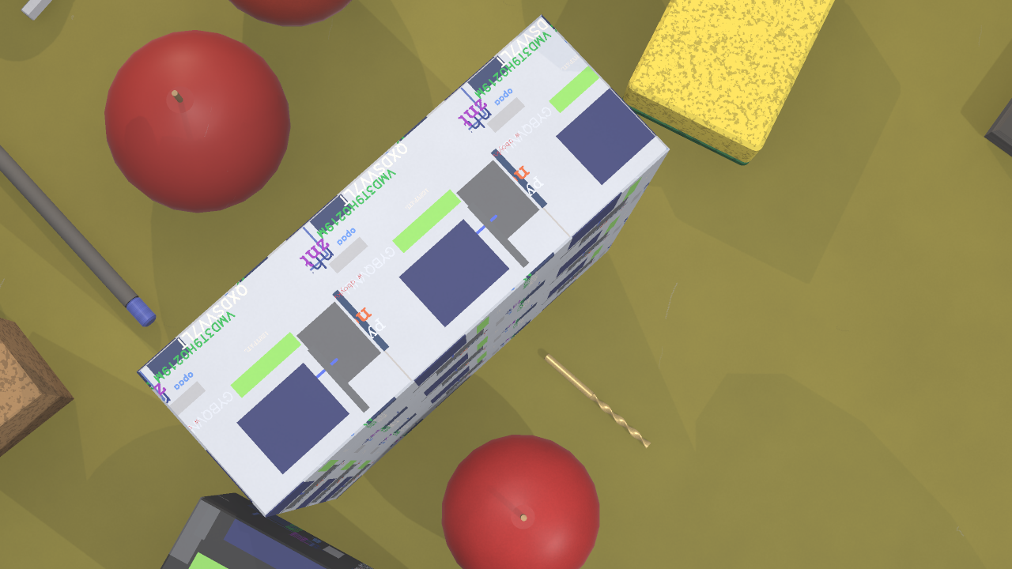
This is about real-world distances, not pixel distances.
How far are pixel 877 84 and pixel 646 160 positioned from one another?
0.874 feet

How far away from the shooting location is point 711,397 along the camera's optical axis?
24.62 inches

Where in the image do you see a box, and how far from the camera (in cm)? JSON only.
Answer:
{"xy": [410, 276], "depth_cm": 41.9}

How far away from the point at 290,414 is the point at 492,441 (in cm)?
18.1

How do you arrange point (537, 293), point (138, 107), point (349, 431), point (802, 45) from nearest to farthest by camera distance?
point (349, 431) → point (537, 293) → point (138, 107) → point (802, 45)

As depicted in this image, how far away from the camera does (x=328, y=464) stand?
1.394 ft

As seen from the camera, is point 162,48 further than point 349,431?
Yes

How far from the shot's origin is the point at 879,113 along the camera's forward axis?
0.65 metres

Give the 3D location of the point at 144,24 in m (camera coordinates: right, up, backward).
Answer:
(-0.176, 0.126, -0.644)

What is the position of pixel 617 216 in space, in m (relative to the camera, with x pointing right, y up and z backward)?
(0.042, 0.025, -0.498)

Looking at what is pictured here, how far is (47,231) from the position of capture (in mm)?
630

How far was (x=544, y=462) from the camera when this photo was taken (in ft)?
1.85

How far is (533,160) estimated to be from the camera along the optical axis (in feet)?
1.39

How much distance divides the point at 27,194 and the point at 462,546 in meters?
0.27

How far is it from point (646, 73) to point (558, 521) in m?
0.21

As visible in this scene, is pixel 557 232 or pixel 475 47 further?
pixel 475 47

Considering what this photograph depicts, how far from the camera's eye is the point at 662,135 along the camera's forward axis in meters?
0.64

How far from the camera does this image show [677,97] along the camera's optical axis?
2.000 ft
